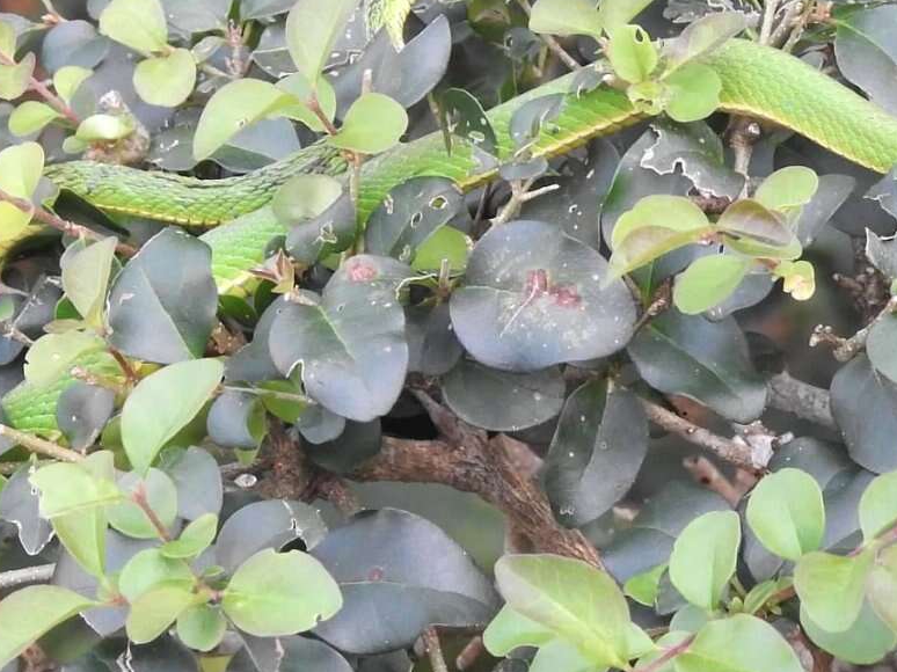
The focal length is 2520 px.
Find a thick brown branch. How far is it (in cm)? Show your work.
Location: (488, 483)
Edge pixels: (387, 439), (598, 553)
Size in the image = sqrt((598 - 387)**2 + (553 - 439)**2) = 240 px
Physical size ~ 6.5 cm
Distance from the camera = focal length * physical size / size in the image = 2520 * 6.5 / 240 = 68.2 cm
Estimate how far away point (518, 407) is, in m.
0.63
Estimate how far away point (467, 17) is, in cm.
71.9
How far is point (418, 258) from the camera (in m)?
0.63
